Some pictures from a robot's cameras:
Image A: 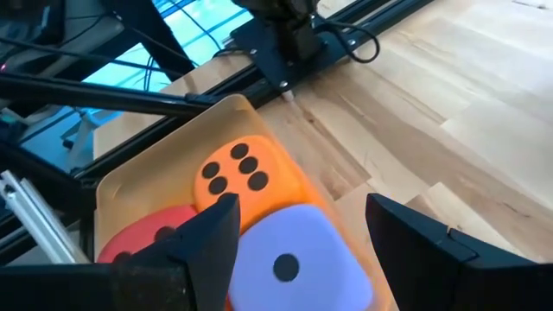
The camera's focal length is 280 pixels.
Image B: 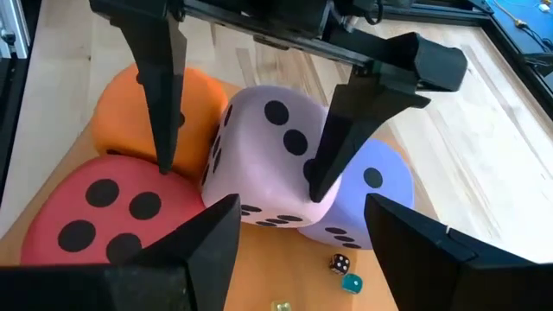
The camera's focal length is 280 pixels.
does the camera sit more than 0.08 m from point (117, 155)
Yes.
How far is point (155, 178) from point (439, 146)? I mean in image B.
Around 0.344 m.
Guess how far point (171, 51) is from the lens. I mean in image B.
Around 0.144 m.
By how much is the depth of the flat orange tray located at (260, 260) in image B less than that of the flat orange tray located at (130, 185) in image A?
0.072 m.
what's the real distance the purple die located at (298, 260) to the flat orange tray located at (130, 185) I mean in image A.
Around 0.237 m.
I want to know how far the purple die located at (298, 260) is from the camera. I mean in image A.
Around 0.170 m.
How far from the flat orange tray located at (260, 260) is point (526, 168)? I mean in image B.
Around 0.400 m.
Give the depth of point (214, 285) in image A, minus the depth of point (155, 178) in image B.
-0.122 m.
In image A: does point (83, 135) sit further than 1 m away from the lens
Yes.
